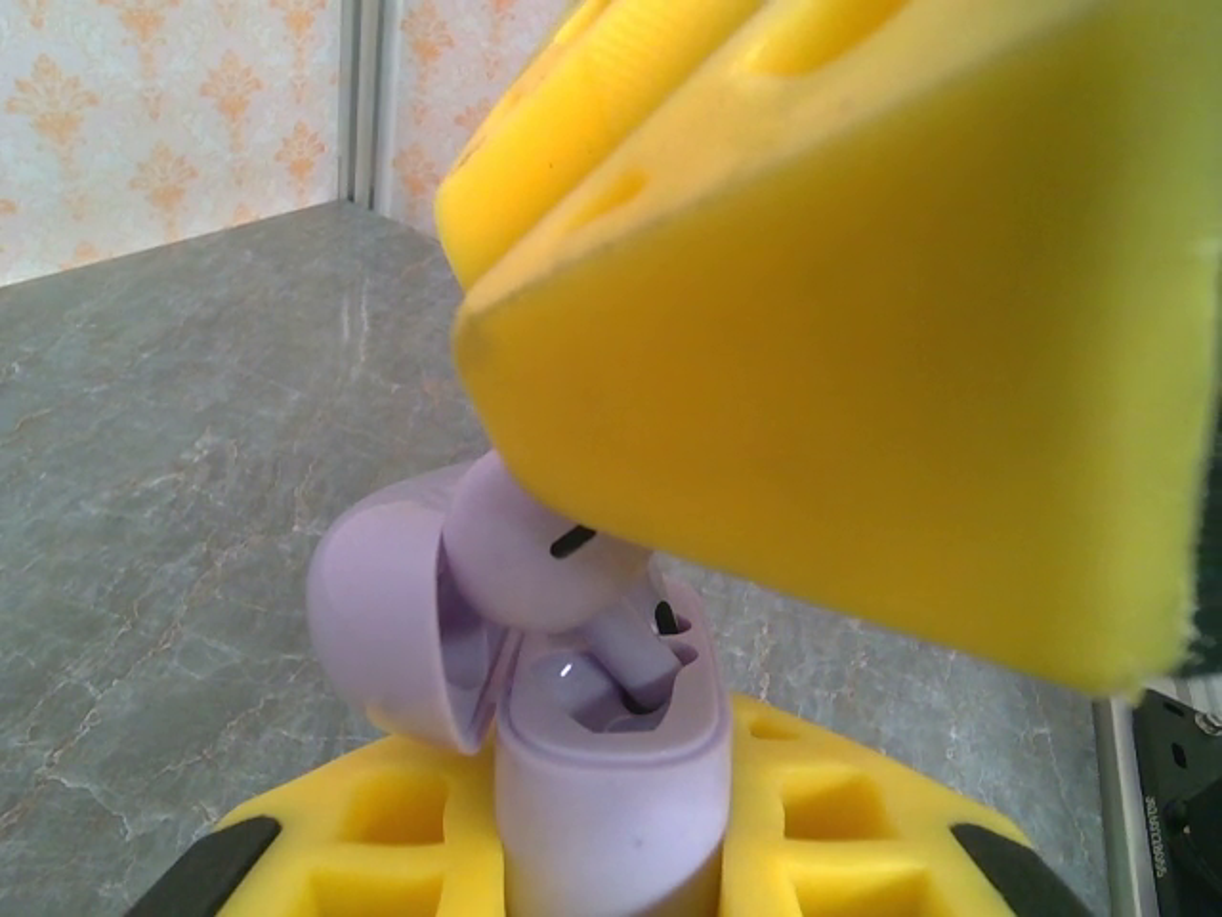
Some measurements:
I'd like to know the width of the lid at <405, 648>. about 13 mm
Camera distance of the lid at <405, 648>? about 61 mm
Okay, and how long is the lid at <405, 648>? about 24 mm
